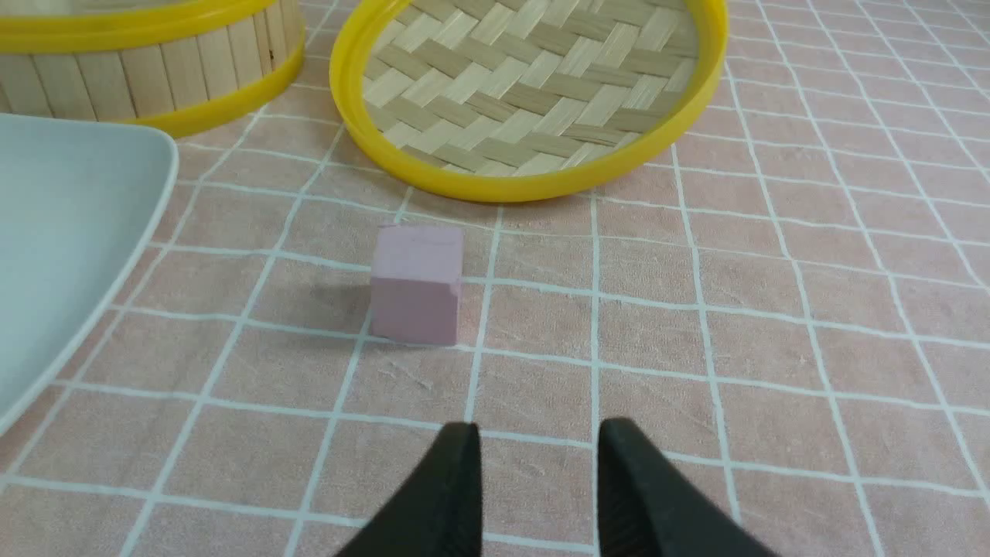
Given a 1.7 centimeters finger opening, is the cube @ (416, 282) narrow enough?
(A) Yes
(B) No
B

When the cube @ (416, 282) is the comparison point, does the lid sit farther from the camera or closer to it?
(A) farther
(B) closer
A

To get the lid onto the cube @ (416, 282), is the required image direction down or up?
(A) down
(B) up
A

